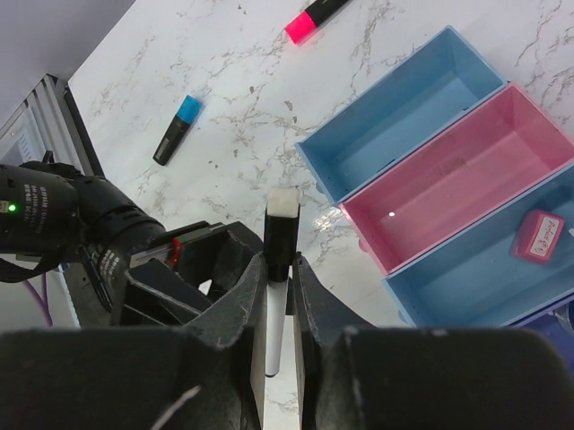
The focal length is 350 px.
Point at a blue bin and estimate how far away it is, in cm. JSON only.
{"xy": [445, 80], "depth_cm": 35.3}
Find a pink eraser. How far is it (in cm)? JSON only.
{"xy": [541, 228], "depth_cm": 26.3}
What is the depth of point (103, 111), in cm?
58.1
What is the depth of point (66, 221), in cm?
23.4
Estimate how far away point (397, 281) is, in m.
0.318
